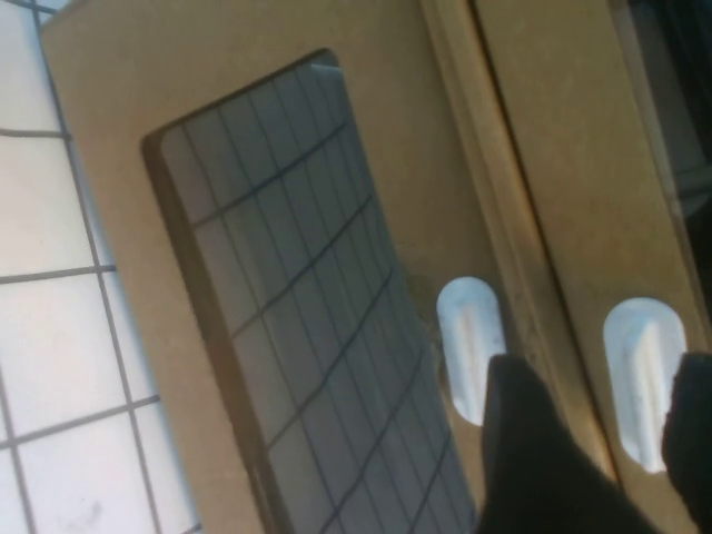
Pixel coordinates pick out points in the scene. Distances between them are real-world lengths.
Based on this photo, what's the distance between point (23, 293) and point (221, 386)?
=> 2.7 inches
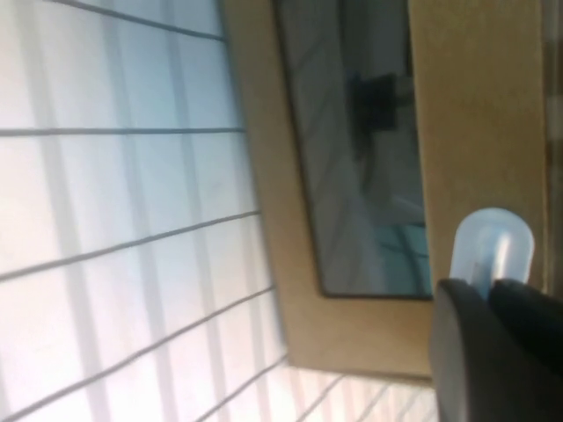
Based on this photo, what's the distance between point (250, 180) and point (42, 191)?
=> 5.4 inches
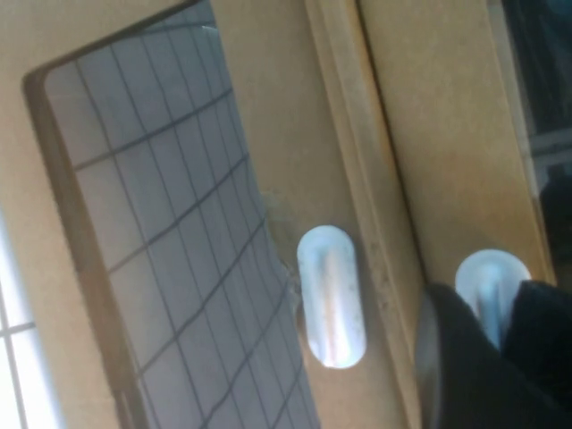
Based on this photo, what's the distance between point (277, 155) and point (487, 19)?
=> 2.4 inches
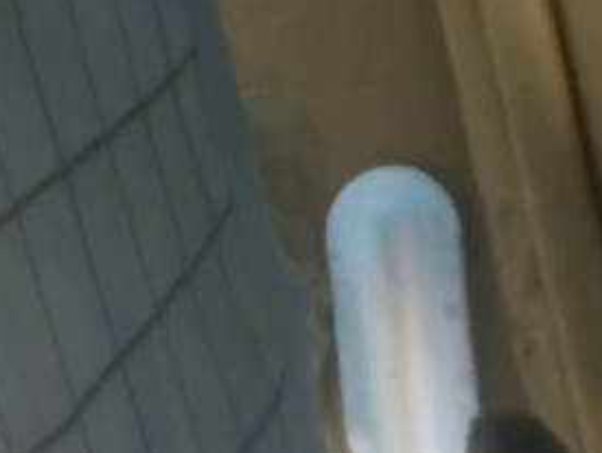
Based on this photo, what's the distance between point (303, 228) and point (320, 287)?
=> 0.3 inches
